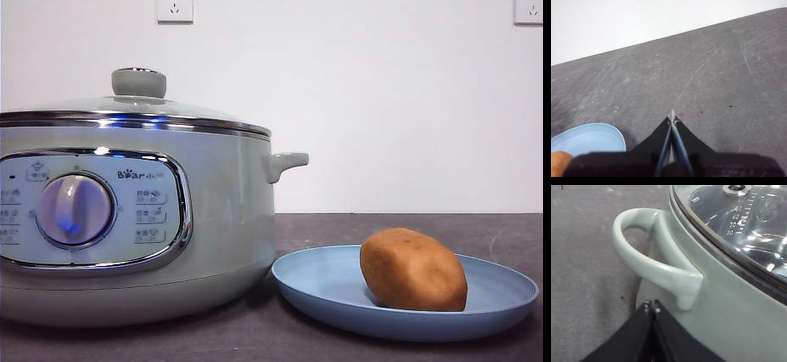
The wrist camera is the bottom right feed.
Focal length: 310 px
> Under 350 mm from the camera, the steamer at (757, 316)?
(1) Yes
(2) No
1
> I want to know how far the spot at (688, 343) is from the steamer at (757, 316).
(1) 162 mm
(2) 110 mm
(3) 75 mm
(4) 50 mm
3
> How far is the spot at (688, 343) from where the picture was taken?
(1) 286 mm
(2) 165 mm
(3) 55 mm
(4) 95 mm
4
